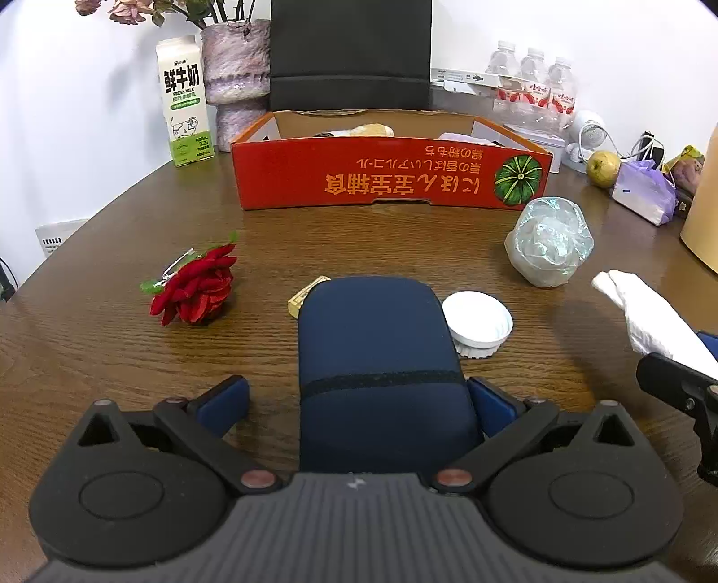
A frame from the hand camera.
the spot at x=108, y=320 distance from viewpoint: 0.194 meters.
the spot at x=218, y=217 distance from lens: 0.311 meters.
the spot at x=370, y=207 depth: 0.321 meters.
